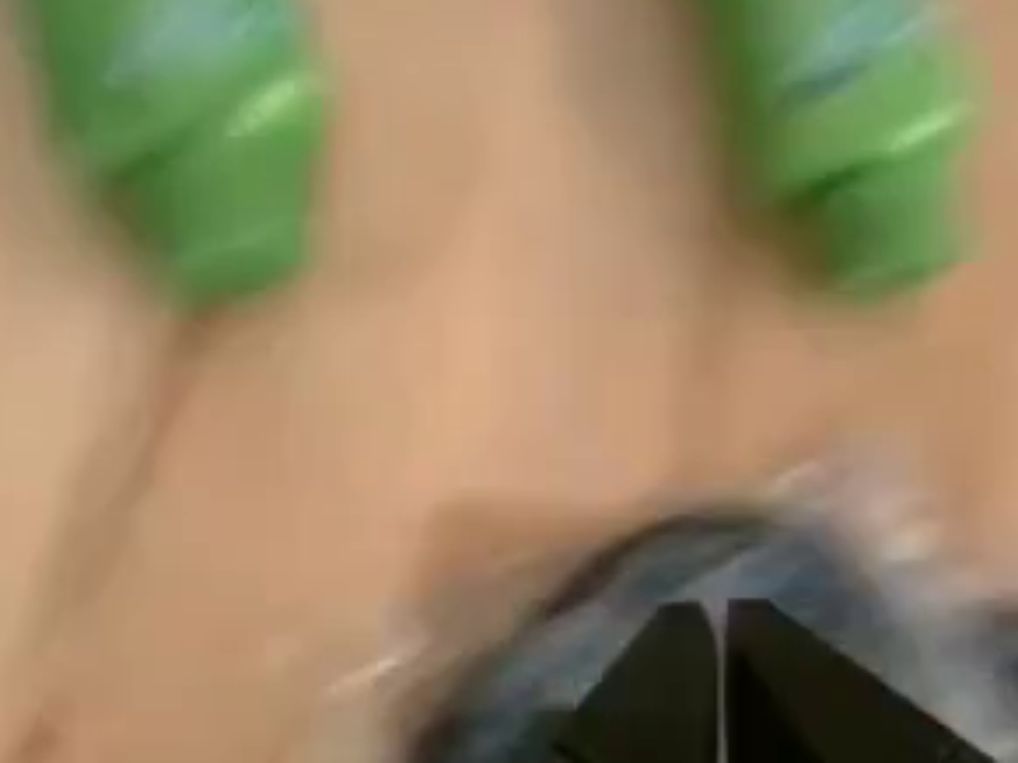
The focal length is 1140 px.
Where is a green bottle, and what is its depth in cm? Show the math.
Location: (162, 8)
Edge pixels: (46, 73), (296, 6)
Size in pixels = sqrt((296 - 46)^2 + (73 - 6)^2) = 259 px
Physical size ≈ 3.5 cm
Depth = focal length * physical size / size in pixels = 1140 * 3.5 / 259 = 15.4 cm
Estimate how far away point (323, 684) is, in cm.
16.1
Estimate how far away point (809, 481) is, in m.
0.186
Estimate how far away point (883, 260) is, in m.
0.181
